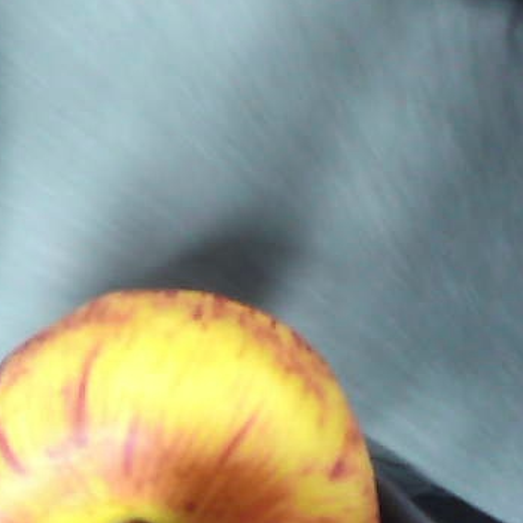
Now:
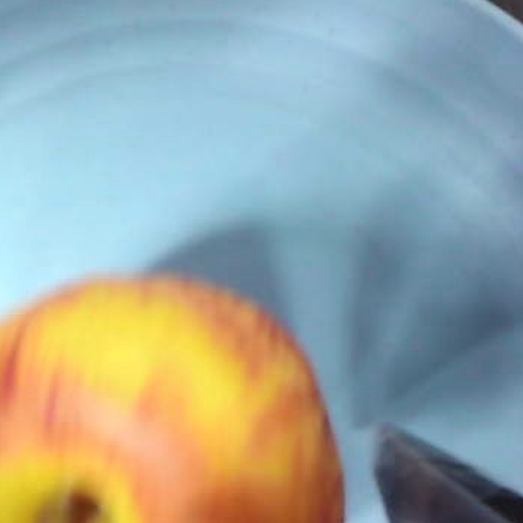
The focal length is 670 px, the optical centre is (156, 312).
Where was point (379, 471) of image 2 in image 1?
on the gripper
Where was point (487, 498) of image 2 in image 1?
on the gripper
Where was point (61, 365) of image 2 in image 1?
moved
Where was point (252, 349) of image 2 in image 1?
moved
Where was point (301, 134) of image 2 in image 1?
out of view
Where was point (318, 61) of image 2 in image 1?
out of view
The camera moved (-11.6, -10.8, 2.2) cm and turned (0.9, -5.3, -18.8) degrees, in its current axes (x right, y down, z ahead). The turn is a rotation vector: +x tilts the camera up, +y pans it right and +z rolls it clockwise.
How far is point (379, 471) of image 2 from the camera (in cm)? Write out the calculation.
Same point in image 1: it moves with the camera, so can't triangulate
Estimated depth ≈ 13.3 cm
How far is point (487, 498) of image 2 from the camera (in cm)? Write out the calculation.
Same point in image 1: it moves with the camera, so can't triangulate
Estimated depth ≈ 10.1 cm
